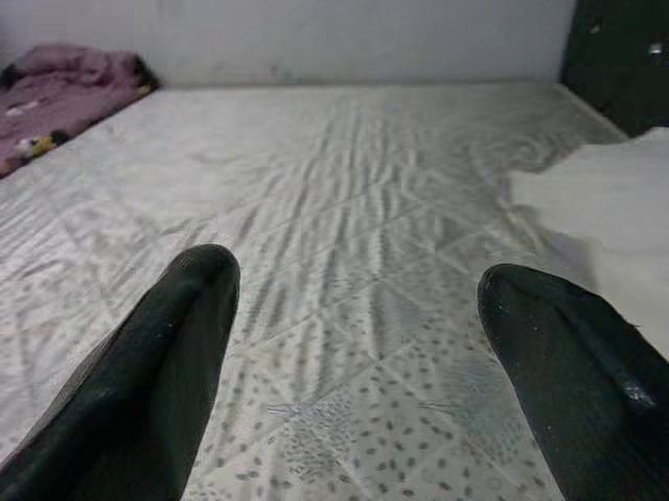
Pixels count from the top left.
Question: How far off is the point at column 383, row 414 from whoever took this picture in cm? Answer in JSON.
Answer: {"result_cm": 38.8}

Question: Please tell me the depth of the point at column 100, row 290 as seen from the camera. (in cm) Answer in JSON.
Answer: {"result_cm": 55.7}

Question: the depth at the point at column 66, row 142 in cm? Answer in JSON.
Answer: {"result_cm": 103.2}

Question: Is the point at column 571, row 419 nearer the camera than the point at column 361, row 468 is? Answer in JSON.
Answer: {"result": true}

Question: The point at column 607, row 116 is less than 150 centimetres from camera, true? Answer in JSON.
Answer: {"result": true}

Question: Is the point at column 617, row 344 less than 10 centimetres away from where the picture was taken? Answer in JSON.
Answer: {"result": true}

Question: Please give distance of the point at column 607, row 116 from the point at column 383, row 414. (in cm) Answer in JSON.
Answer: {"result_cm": 90.8}

